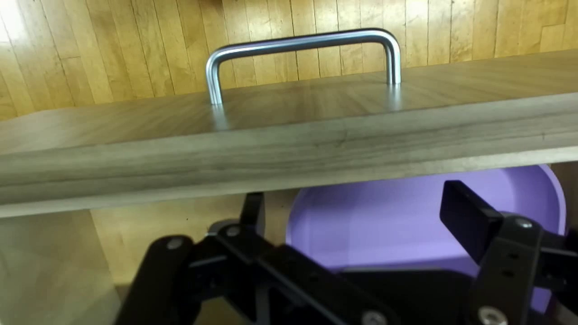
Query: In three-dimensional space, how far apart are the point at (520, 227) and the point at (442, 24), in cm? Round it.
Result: About 97 cm.
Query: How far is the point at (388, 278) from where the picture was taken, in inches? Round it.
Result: About 4 in.
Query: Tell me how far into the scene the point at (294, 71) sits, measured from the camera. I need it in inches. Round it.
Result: About 39 in.
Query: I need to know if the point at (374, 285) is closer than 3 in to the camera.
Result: No.
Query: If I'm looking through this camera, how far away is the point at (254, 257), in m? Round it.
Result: About 0.10 m.
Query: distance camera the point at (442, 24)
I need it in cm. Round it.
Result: About 93 cm.
